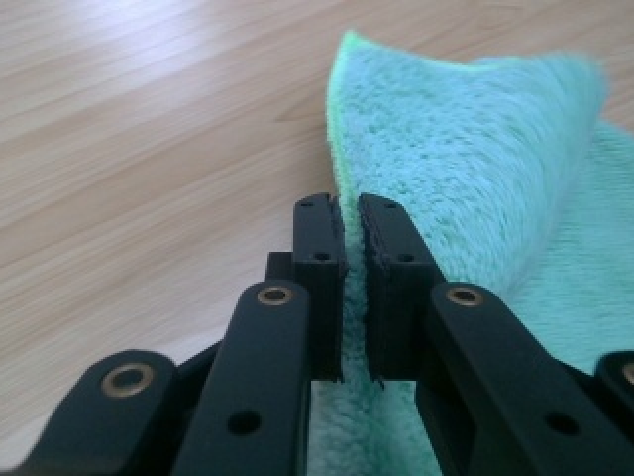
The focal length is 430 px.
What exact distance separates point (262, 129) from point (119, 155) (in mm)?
56

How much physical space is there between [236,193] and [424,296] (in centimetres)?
9.7

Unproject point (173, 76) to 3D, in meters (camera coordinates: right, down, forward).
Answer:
(-0.062, -0.070, 0.186)

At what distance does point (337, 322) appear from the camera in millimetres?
86

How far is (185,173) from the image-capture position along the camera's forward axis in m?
0.164

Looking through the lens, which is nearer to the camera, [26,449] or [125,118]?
[26,449]

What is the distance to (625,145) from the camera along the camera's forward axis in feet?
0.594

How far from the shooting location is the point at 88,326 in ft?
0.444

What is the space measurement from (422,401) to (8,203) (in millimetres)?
154

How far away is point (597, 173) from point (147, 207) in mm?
179

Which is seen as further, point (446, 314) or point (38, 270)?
point (38, 270)

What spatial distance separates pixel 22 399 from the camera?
12.4 centimetres

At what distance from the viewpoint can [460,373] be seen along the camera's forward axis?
63mm

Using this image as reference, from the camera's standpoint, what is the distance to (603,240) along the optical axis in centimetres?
16.4

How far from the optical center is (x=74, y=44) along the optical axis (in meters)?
0.189

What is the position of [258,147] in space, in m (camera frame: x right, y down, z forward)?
(-0.023, -0.036, 0.173)

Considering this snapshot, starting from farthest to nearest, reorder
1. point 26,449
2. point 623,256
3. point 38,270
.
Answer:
point 623,256 > point 38,270 > point 26,449
